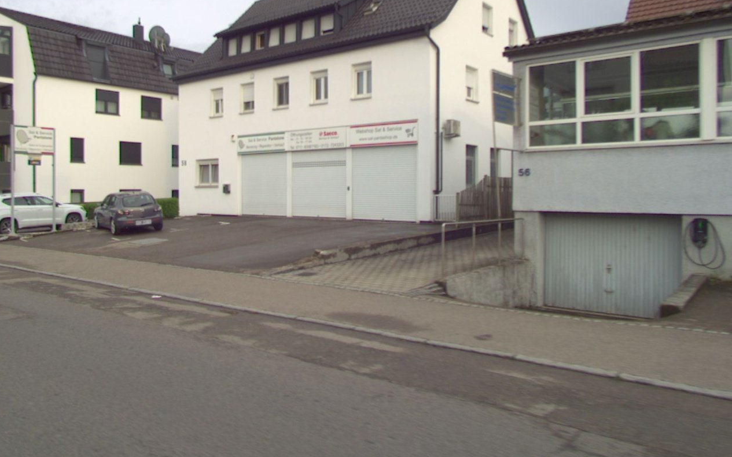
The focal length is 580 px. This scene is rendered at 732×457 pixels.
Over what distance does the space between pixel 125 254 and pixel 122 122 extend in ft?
64.6

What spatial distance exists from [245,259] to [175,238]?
585cm

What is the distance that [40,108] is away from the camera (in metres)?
28.1

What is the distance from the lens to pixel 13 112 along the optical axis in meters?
29.3

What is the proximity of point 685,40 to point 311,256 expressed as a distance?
859 cm

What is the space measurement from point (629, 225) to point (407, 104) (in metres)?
10.1

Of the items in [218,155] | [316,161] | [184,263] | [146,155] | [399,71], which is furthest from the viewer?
[146,155]

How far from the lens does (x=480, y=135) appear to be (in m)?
23.8

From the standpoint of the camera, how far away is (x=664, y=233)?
1223 centimetres

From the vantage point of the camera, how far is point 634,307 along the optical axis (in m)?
12.6

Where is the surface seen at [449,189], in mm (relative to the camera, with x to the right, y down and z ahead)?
(3044, -1432, 21736)

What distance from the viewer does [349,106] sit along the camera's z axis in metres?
22.2

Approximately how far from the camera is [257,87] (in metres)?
24.9

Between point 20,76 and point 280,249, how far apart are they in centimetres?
2296

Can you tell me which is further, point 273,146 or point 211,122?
point 211,122

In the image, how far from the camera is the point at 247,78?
25315 mm

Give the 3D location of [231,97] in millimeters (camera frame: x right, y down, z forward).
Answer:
(-6237, -5900, 25956)

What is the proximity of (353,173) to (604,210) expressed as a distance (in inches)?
455

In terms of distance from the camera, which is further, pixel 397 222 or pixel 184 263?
pixel 397 222

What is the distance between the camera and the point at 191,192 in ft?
91.2

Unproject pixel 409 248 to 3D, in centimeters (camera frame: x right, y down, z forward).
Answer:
(111, 49, 1540)

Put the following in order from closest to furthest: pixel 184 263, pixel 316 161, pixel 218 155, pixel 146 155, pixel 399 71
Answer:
pixel 184 263 < pixel 399 71 < pixel 316 161 < pixel 218 155 < pixel 146 155

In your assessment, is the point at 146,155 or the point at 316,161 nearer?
the point at 316,161
